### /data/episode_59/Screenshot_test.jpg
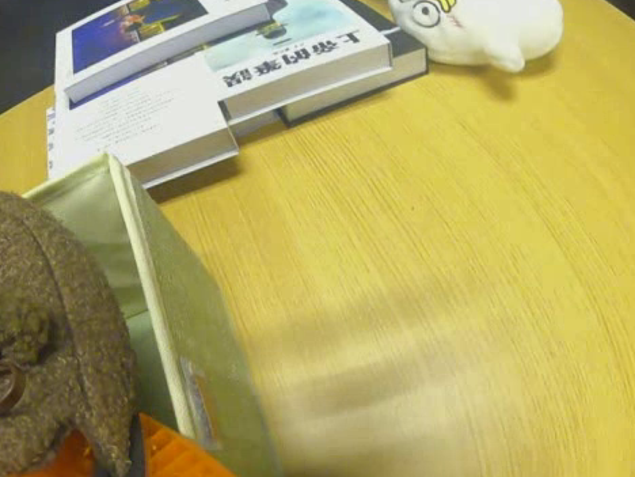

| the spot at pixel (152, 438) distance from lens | 11.2 cm |
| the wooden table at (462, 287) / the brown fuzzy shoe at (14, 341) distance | 28.9 cm |
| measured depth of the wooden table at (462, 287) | 31.7 cm |
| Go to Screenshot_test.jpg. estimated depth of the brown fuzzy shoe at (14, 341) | 10.1 cm |
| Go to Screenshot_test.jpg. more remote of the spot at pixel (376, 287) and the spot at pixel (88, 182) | the spot at pixel (376, 287) |
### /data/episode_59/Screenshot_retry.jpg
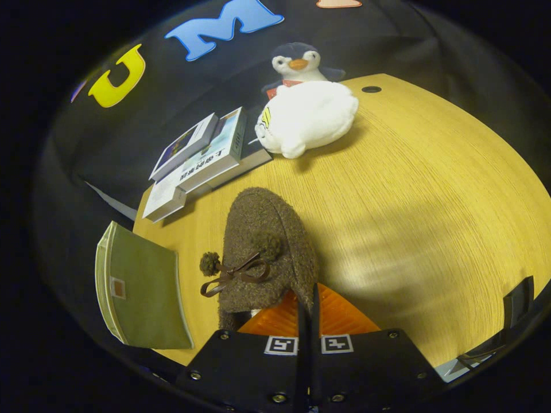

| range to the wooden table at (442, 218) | 15.9 cm |
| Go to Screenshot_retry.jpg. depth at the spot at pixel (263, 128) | 32.1 cm |
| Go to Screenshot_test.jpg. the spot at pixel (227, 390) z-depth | 20.9 cm |
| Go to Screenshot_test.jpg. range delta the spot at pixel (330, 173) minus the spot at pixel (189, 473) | 28.4 cm |
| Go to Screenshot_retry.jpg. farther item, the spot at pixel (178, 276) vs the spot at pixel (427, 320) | the spot at pixel (178, 276) |
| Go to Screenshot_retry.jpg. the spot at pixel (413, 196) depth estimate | 19.2 cm |
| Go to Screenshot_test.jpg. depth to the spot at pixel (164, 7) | 40.7 cm |
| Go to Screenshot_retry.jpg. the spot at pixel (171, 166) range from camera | 44.8 cm |
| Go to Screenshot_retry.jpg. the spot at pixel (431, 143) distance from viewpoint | 21.0 cm |
